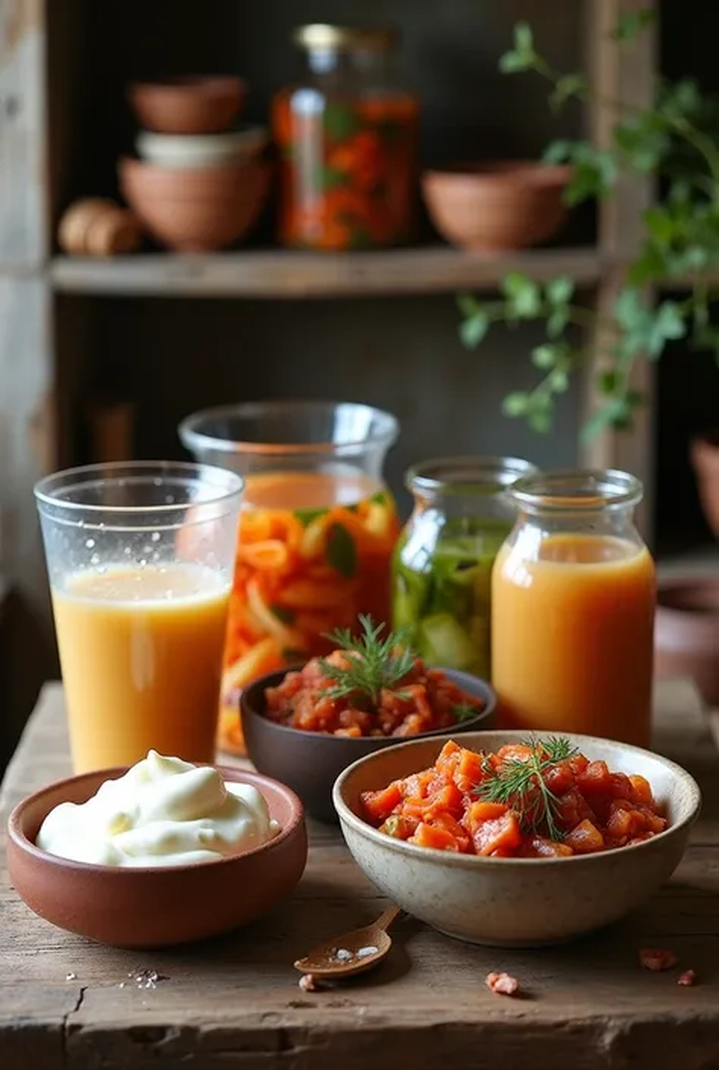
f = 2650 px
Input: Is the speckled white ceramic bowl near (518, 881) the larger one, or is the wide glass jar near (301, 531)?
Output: wide glass jar
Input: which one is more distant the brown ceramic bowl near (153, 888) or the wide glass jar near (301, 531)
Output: wide glass jar
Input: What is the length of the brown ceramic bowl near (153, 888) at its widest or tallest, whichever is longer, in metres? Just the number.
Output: 0.120
